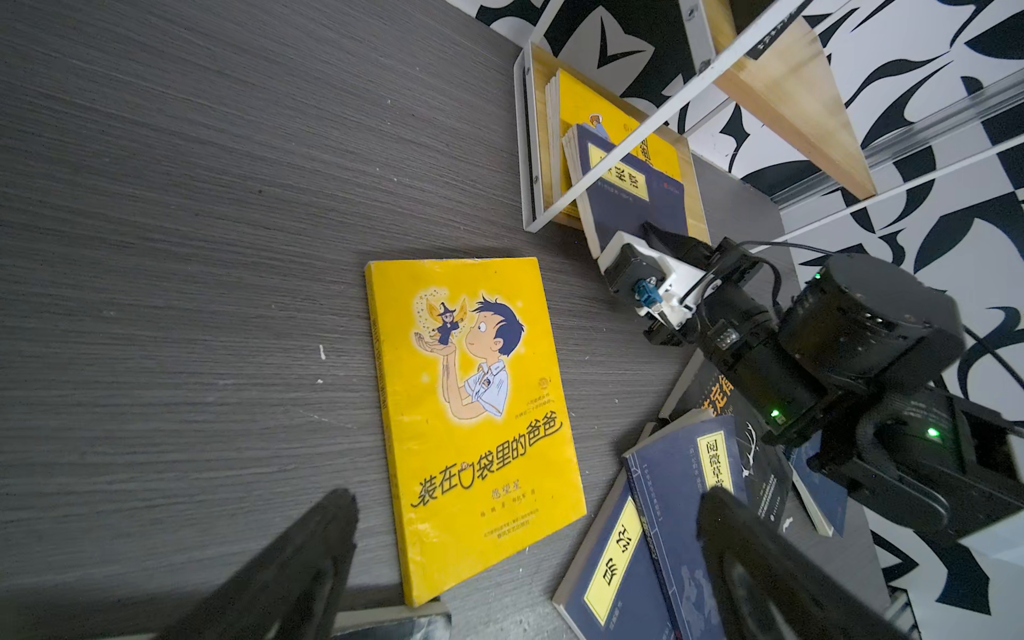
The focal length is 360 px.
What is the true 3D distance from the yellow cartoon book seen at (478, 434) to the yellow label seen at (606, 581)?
approx. 16.5 centimeters
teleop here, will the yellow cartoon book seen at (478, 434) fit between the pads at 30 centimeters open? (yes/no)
yes
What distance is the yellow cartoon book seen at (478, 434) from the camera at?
approx. 26.8 centimeters
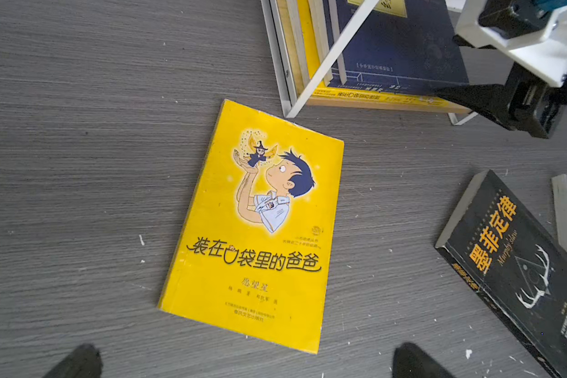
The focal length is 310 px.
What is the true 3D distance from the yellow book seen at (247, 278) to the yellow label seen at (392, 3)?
approx. 34.9 centimeters
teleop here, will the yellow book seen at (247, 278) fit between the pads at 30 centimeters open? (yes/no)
yes
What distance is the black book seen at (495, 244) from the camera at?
approx. 38.4 centimeters
